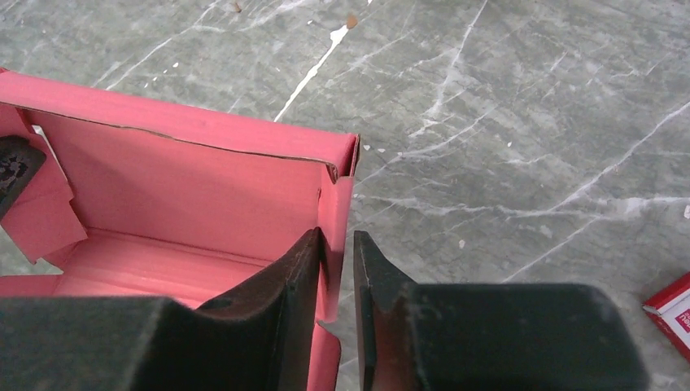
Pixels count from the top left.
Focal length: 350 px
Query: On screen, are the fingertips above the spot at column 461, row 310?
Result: yes
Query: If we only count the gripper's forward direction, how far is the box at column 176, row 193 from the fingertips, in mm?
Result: 12
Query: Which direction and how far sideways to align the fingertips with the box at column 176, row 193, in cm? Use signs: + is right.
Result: -6.7
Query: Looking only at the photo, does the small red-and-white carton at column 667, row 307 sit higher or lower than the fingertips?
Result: lower
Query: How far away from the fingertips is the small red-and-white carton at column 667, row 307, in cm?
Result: 20.2
